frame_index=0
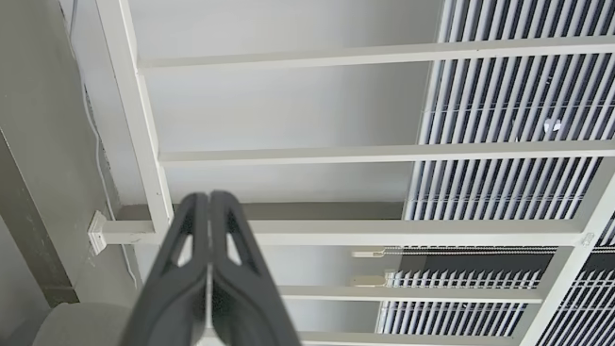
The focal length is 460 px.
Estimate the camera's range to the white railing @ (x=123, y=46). 26.4 inches
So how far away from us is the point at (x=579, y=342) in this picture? 53.3 inches
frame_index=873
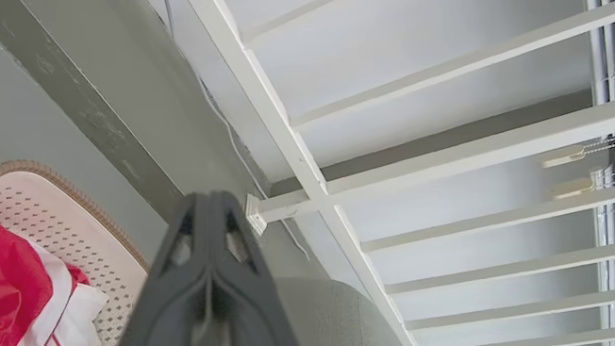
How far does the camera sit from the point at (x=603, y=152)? 39.7 inches
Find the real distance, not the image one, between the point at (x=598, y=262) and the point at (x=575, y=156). 10.9 inches
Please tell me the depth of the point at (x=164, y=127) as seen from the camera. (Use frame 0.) 42.0 inches
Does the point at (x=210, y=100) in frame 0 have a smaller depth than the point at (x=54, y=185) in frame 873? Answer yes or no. no
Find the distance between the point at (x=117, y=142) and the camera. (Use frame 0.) 40.8 inches
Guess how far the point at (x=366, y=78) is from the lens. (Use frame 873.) 42.9 inches
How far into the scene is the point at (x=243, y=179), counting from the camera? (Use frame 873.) 42.1 inches
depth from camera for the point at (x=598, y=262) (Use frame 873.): 45.0 inches
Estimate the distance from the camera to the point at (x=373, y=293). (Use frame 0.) 42.6 inches
